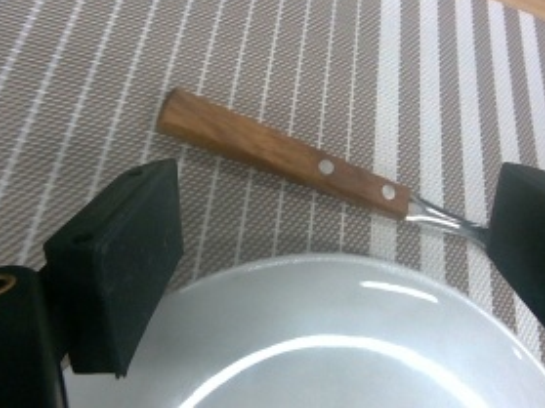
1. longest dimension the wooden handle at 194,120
It's 0.098 meters long.
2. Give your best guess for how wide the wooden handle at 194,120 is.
roughly 0.014 meters
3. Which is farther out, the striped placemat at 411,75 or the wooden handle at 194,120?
My answer is the striped placemat.
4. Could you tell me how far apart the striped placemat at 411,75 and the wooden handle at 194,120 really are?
Around 0.111 meters, point to point.
